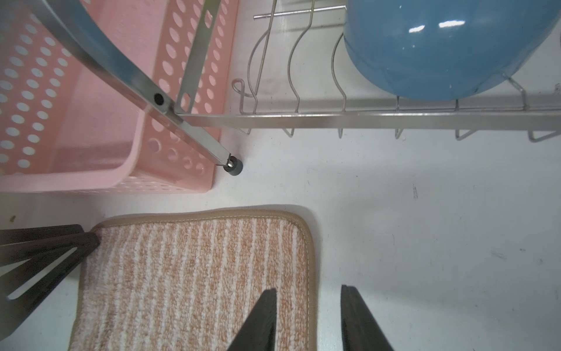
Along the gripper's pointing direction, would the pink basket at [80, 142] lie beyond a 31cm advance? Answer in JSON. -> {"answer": false}
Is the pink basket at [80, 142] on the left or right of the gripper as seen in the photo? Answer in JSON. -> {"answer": "left"}
